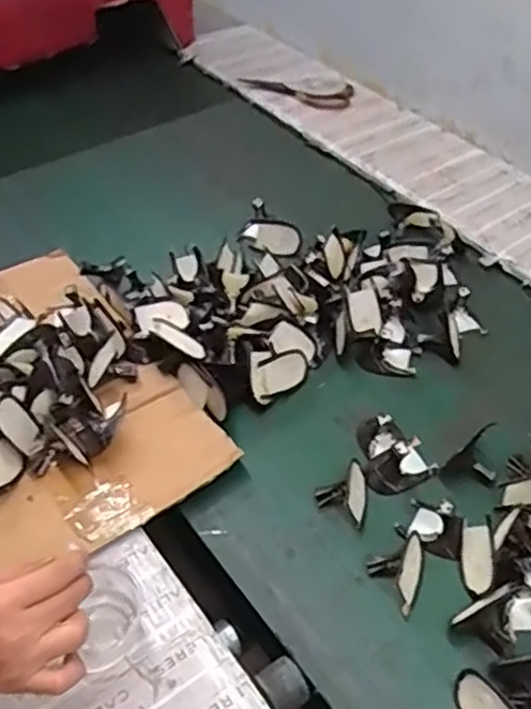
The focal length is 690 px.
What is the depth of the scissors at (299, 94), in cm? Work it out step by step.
Edges: (240, 82), (354, 88)
Actual size across the view ~ 20.6 cm
Size in pixels = sqrt((354 - 240)**2 + (88 - 82)**2) = 114 px
Depth = focal length * actual size / size in pixels = 690 * 20.6 / 114 = 124.7 cm
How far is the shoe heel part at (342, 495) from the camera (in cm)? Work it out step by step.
Edges: (356, 460), (357, 528)
Actual size across the view ~ 6.8 cm
Size in pixels = sqrt((357 - 356)**2 + (528 - 460)**2) = 68 px
Depth = focal length * actual size / size in pixels = 690 * 6.8 / 68 = 69.0 cm
